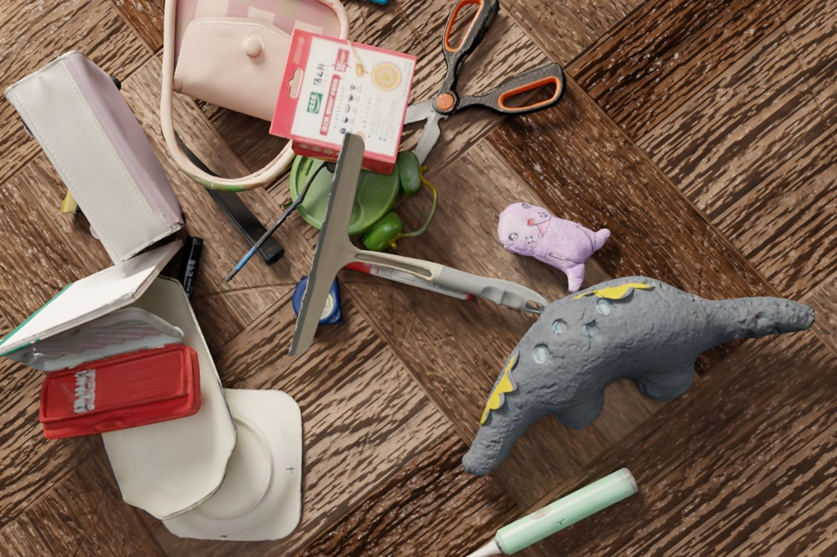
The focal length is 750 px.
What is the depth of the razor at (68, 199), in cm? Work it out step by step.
Edge pixels: (114, 76), (67, 214)
True size parallel to the image plane ~ 17.0 cm
Size in pixels = sqrt((114 - 67)**2 + (214 - 76)**2) = 146 px
Depth = focal length * true size / size in pixels = 750 * 17.0 / 146 = 87.3 cm
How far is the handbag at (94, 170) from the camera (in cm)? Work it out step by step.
Edge pixels: (44, 65), (156, 242)
True size parallel to the image plane ~ 21.9 cm
Size in pixels = sqrt((156 - 44)**2 + (242 - 65)**2) = 209 px
Depth = focal length * true size / size in pixels = 750 * 21.9 / 209 = 78.6 cm
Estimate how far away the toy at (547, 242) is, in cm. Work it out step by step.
Edge pixels: (501, 212), (586, 260)
True size parallel to the image plane ~ 10.1 cm
Size in pixels = sqrt((586 - 501)**2 + (260 - 212)**2) = 98 px
Depth = focal length * true size / size in pixels = 750 * 10.1 / 98 = 77.3 cm
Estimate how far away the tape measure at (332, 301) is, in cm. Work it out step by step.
Edge pixels: (291, 300), (340, 300)
True size parallel to the image plane ~ 5.4 cm
Size in pixels = 340 - 291 = 49 px
Depth = focal length * true size / size in pixels = 750 * 5.4 / 49 = 82.7 cm
